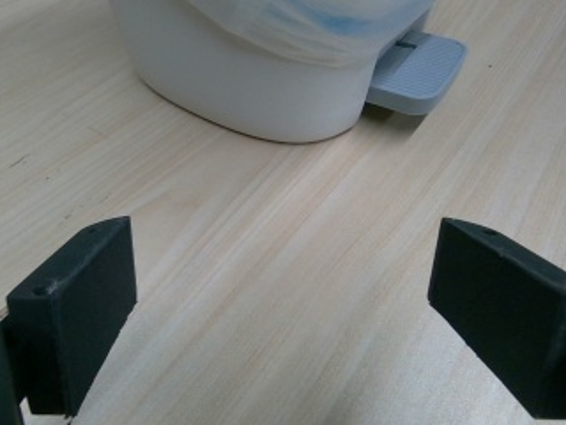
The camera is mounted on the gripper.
Estimate the distance that separates the spot at 423,275 and the grey foot pedal seen at 416,71. Report lengths in cm. No need to be exact. Number only.
=> 12
Would you say the spot at 183,360 lies more than 30 centimeters from where the camera is?
=> no
Nearer to camera: the spot at 421,188, or the spot at 517,277?
=> spot at 517,277
Say the depth of the spot at 287,395. Report lengths in cm. No need to be exact. Number only.
=> 14
Find the depth of the grey foot pedal seen at 416,71. Report lengths in cm. No need to be exact. Number only.
=> 22
